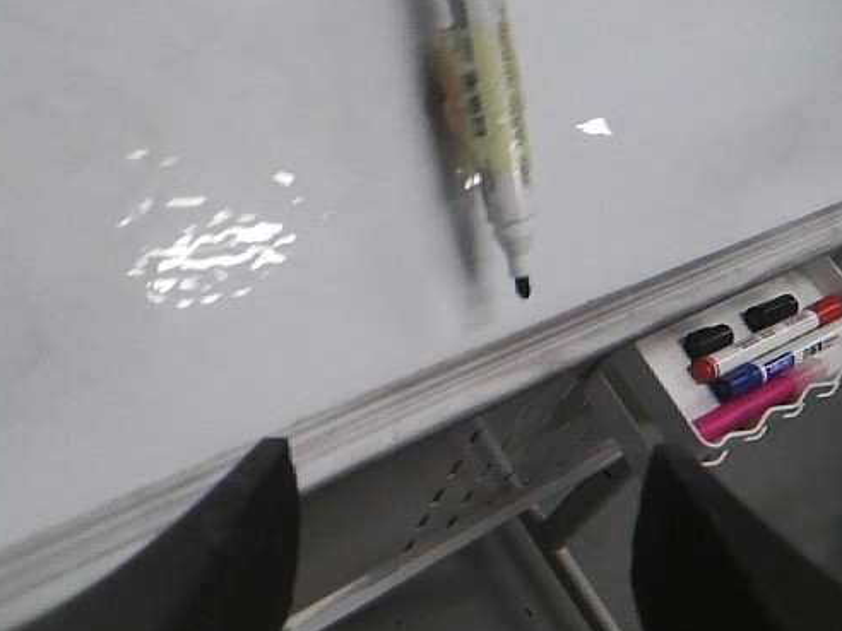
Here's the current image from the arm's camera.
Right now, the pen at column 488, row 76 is 16 cm from the gripper tips.
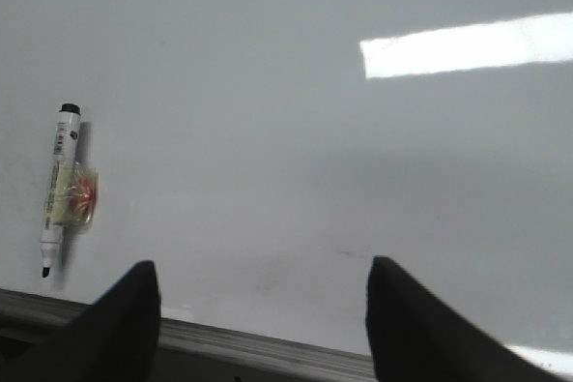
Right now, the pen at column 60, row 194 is 29 cm from the gripper tips.
